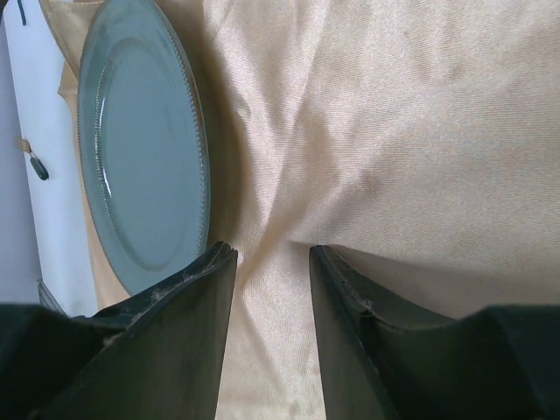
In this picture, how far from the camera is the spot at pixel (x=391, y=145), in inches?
I'd say 4.7 in.
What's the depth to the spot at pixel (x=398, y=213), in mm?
121 mm, roughly.
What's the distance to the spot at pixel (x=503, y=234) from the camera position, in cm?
9.9 cm, roughly.
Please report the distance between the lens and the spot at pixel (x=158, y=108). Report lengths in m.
About 0.223 m from the camera.
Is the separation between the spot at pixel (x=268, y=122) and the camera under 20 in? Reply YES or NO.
YES.
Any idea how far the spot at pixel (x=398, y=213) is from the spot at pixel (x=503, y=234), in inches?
approx 1.3 in
